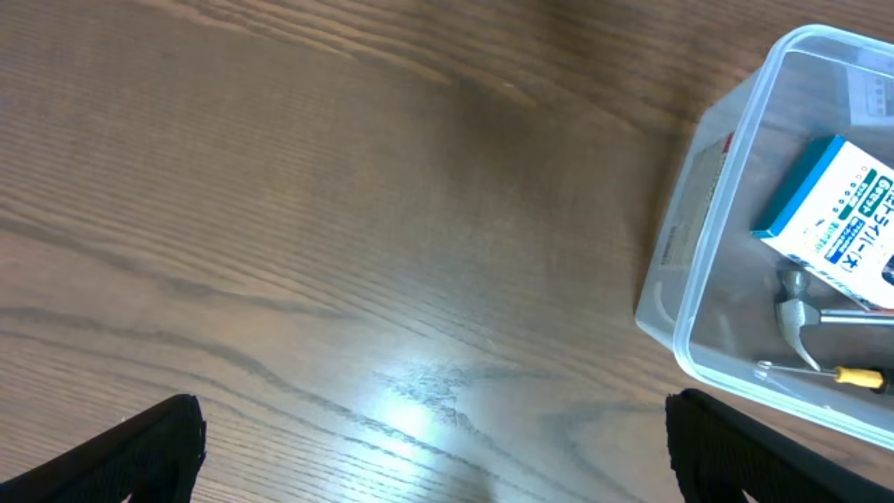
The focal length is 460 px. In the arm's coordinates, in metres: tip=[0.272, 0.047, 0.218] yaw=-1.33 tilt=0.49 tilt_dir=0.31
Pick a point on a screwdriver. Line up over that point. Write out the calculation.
Screwdriver: pixel (868, 377)
Where the gripper would land: (460, 310)
Error right in the picture ≈ 0.274 m
Error up in the picture ≈ -0.042 m
Picture right, in the arm's axes = (cos(yaw), sin(yaw)) = (cos(-1.33), sin(-1.33)) = (0.238, -0.971)
Picture up, in the arm's axes = (-sin(yaw), cos(yaw)) = (0.971, 0.238)
Move = error right · picture right + error up · picture up = 0.274 · (0.238, -0.971) + (-0.042) · (0.971, 0.238) = (0.024, -0.276) m
Target = tip + move = (0.272, 0.047) + (0.024, -0.276) = (0.296, -0.229) m
Length of the move = √(0.024² + (-0.276)²) = 0.277 m
Lined up already (within 0.02 m)? 0.277 ≥ 0.02, so no
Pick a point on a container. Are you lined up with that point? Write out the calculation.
Container: pixel (817, 92)
Where the gripper would land: (460, 310)
Error right in the picture ≈ 0.217 m
Error up in the picture ≈ 0.139 m
Picture right, in the arm's axes = (cos(yaw), sin(yaw)) = (cos(-1.33), sin(-1.33)) = (0.238, -0.971)
Picture up, in the arm's axes = (-sin(yaw), cos(yaw)) = (0.971, 0.238)
Move = error right · picture right + error up · picture up = 0.217 · (0.238, -0.971) + 0.139 · (0.971, 0.238) = (0.187, -0.178) m
Target = tip + move = (0.272, 0.047) + (0.187, -0.178) = (0.459, -0.131) m
Length of the move = √(0.187² + (-0.178)²) = 0.258 m
Lined up (within 0.02 m)? 0.258 ≥ 0.02, so no
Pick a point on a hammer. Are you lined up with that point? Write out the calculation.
Hammer: pixel (799, 315)
Where the gripper would land: (460, 310)
Error right in the picture ≈ 0.234 m
Error up in the picture ≈ 0.000 m
Picture right, in the arm's axes = (cos(yaw), sin(yaw)) = (cos(-1.33), sin(-1.33)) = (0.238, -0.971)
Picture up, in the arm's axes = (-sin(yaw), cos(yaw)) = (0.971, 0.238)
Move = error right · picture right + error up · picture up = 0.234 · (0.238, -0.971) + 0.000 · (0.971, 0.238) = (0.056, -0.227) m
Target = tip + move = (0.272, 0.047) + (0.056, -0.227) = (0.328, -0.180) m
Length of the move = √(0.056² + (-0.227)²) = 0.234 m
Lined up (within 0.02 m)? 0.234 ≥ 0.02, so no
